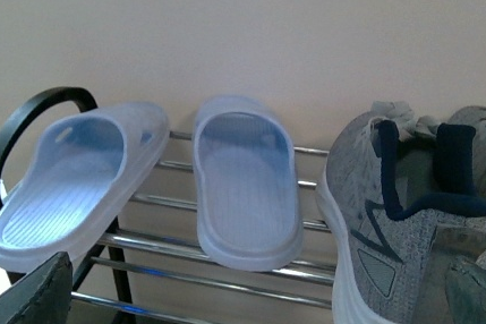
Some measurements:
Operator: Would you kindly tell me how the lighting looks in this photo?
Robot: The lighting is soft and rather dim, with the lower part of the scene in shadow.
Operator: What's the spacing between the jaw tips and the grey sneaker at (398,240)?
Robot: 5.8 inches
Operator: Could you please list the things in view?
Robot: Pale clogs, grey shoes, metal rack, wall, gripper fingers
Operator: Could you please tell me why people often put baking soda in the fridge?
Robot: It helps absorb unpleasant smells from the food stored inside.
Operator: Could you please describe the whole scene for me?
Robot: A metal rack with shiny horizontal bars and a black frame stands against a plain, pale wall. Two pale slip-on clogs rest on it at the left and centre, and grey shoes with dark blue trim are at the right. Dark gripper parts show at the lower corners.
